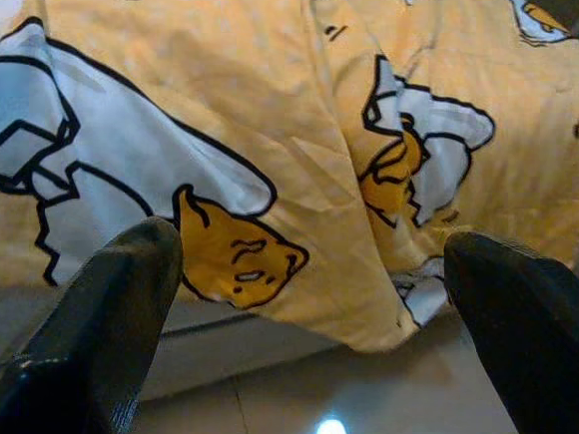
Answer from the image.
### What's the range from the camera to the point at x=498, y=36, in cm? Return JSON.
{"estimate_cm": 51.1}

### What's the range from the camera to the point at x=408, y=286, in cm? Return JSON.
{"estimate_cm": 60.2}

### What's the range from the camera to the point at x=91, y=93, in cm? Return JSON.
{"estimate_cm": 29.0}

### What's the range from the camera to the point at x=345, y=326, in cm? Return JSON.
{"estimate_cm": 47.7}

